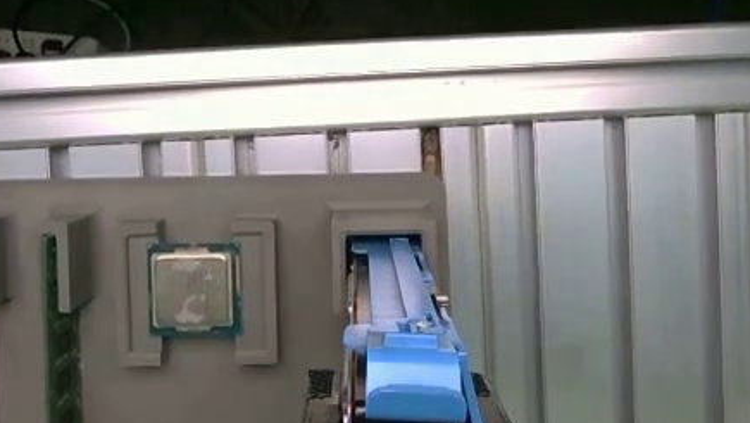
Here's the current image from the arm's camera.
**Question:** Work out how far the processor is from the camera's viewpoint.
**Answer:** 27.2 cm.

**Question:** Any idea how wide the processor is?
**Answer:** 3.6 cm.

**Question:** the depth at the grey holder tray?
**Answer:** 28.4 cm.

